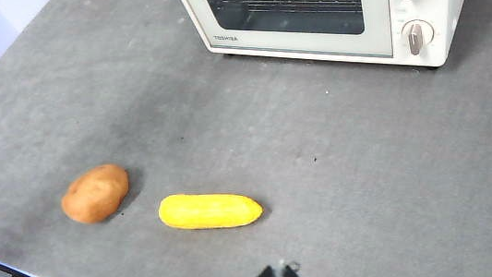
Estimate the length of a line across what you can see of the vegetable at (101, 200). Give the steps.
Physical span ≈ 6.7 cm
Opposite edges: (83, 173), (111, 215)
Span in pixels = √((111 - 83)² + (215 - 173)²) = 50 px
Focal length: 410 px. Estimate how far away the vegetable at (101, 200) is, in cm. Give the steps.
Distance from the camera = focal length · physical span / span in pixels = 410 · 6.7 / 50 = 54.9 cm
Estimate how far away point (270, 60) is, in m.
0.661
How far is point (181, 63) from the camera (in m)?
0.719
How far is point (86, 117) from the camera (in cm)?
71.3
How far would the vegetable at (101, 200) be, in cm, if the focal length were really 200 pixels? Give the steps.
Distance from the camera = focal length · physical span / span in pixels = 200 · 6.7 / 50 = 26.8 cm
